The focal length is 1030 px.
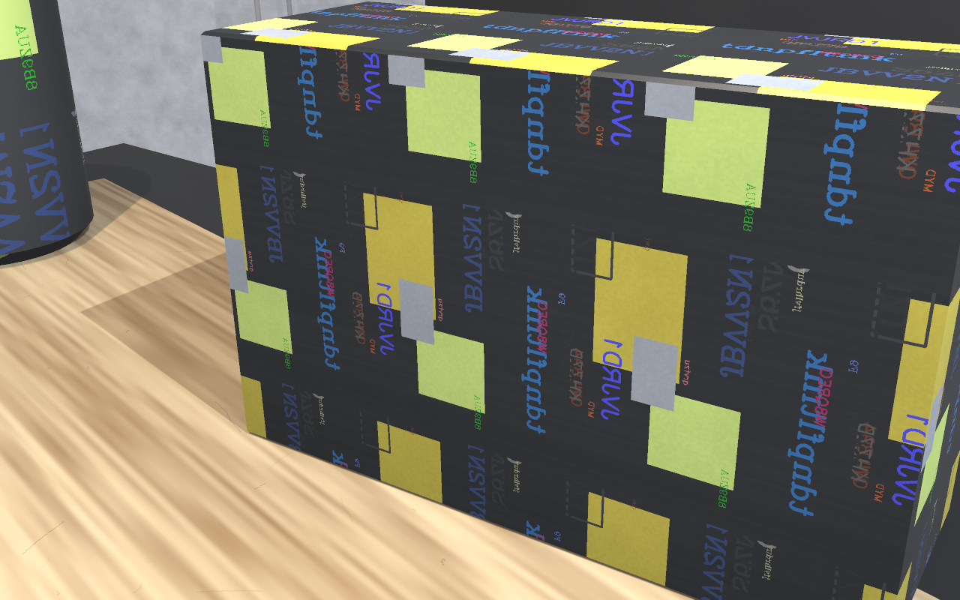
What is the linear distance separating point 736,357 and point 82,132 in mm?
2853

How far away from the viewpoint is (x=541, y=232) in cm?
20.0

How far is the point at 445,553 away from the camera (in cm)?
22.6

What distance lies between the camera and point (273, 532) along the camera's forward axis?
23.3 centimetres

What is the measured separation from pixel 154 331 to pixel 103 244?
0.10 metres

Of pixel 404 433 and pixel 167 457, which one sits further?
pixel 167 457

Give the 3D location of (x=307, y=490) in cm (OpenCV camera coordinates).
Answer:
(-4.2, 4.6, 24.9)

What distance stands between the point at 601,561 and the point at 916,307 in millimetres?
89

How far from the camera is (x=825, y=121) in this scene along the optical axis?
0.16 metres

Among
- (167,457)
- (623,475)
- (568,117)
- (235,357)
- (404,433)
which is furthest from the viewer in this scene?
(235,357)

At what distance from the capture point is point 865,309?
0.17 m

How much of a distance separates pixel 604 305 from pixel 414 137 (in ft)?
0.17

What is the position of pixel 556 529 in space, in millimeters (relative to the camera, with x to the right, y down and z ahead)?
(17, 50, 224)

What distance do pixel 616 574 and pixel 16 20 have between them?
28.9cm

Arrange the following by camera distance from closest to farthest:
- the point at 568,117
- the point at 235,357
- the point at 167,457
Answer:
the point at 568,117
the point at 167,457
the point at 235,357

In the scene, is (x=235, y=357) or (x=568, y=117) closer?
(x=568, y=117)

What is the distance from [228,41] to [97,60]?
2701 millimetres

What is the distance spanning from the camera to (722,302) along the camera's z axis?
0.18m

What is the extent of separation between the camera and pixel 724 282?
18.2 cm

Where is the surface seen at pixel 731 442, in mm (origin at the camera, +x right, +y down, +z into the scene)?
(47, 26, 193)

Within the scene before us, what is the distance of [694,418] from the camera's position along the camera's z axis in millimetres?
195

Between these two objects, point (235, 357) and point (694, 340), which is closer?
point (694, 340)

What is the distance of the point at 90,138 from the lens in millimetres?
2780
